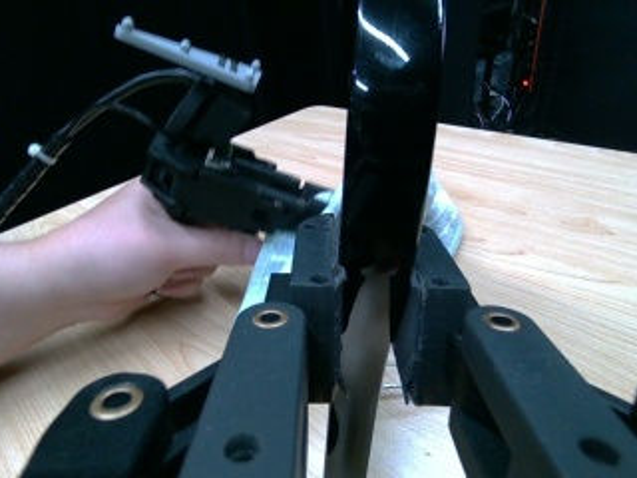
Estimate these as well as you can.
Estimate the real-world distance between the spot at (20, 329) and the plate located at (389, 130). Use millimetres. ~273mm
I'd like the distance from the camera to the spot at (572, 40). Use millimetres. ~1546mm
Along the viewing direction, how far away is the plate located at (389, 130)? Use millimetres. ~73mm
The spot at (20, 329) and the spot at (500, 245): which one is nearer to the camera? The spot at (20, 329)
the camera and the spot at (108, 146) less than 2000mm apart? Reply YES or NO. YES
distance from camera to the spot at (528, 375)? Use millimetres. ~60mm
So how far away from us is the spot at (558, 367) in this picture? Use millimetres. ~61mm
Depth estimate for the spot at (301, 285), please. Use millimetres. ~78mm
